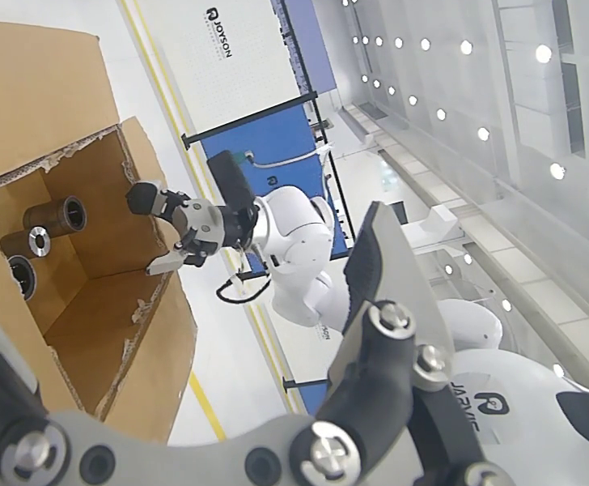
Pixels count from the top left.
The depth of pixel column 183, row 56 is 268.7 cm.
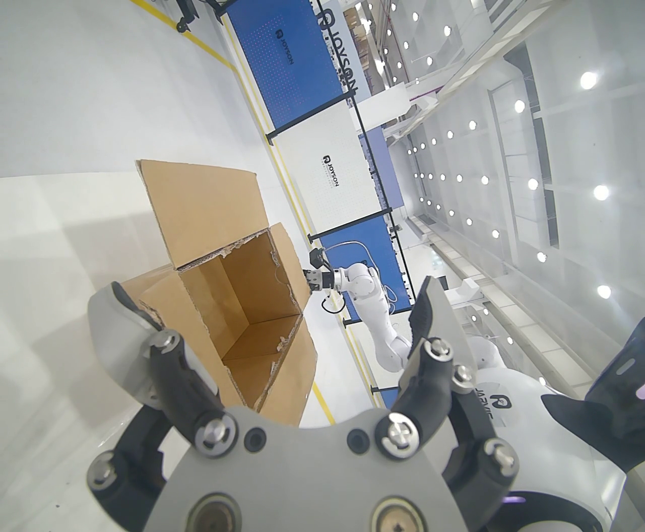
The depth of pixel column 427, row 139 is 726.6 cm.
